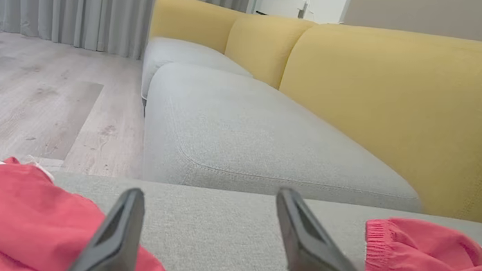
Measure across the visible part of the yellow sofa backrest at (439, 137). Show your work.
Actual span ≈ 41.1 cm
Edges: (423, 205), (464, 40)
Span in the image = √((464 − 423)² + (205 − 40)²) = 170 px
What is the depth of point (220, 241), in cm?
30.6
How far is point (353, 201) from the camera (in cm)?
64.8
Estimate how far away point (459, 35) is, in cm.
109.7
